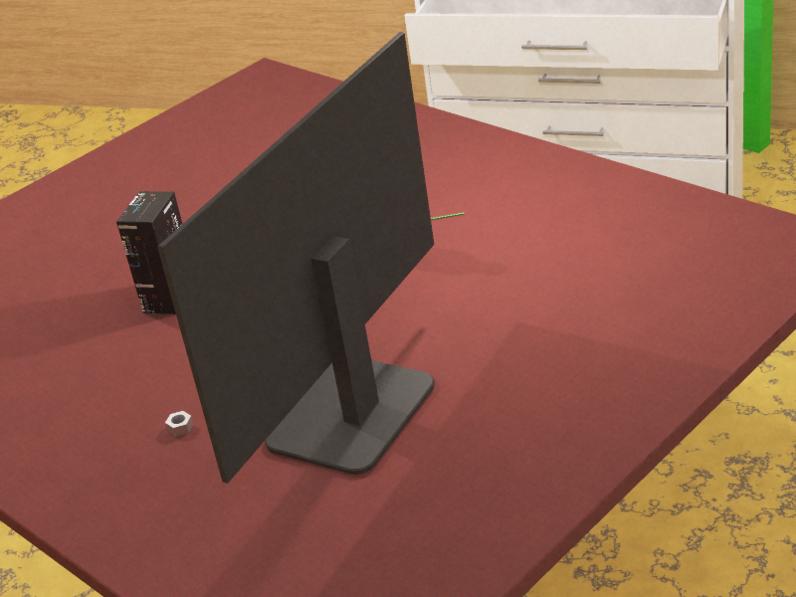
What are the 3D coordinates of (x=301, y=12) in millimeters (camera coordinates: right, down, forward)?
(-315, -937, 4489)

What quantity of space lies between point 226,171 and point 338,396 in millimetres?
761

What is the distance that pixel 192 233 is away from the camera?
150.7 cm

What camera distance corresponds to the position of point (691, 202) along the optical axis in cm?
224.7

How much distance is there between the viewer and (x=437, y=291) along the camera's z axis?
2134 mm

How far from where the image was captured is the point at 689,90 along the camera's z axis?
11.196 feet

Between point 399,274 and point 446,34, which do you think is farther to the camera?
point 446,34

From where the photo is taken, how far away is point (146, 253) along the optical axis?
2.12m

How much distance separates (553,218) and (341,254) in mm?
615

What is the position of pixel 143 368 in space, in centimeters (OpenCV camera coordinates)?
(-38.4, 10.6, 206.9)

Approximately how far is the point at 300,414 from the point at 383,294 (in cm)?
20.4

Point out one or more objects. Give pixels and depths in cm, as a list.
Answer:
- monitor (308, 280): 174.0 cm

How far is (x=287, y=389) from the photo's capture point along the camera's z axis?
1740 millimetres

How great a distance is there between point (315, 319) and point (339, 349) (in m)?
0.06

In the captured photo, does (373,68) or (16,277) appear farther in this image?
(16,277)

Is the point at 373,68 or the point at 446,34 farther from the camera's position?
the point at 446,34

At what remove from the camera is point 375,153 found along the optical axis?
1835mm

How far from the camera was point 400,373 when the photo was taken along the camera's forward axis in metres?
1.96
